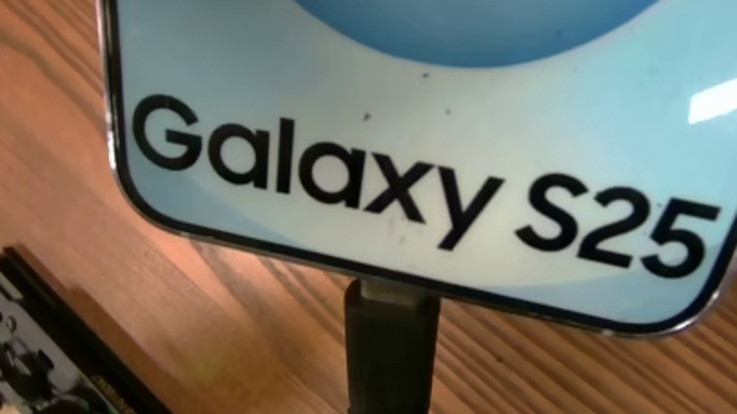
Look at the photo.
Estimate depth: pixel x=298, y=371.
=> 29.0 cm
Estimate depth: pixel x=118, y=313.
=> 35.3 cm
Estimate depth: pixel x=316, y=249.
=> 6.9 cm
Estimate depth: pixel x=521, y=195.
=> 6.0 cm
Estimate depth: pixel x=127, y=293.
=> 34.6 cm
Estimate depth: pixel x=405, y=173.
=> 6.2 cm
